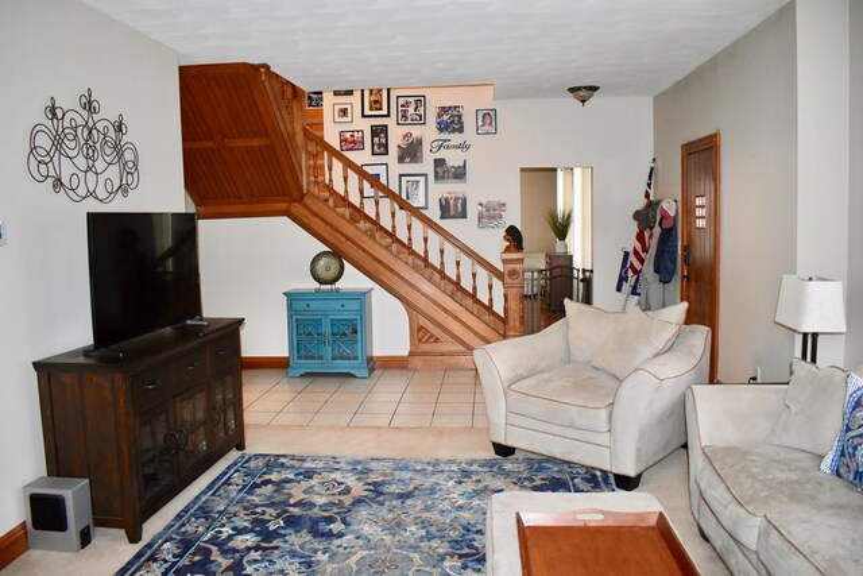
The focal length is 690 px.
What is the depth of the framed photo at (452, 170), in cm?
801.6
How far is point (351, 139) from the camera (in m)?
8.172
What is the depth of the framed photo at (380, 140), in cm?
811.3
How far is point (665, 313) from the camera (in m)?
4.391
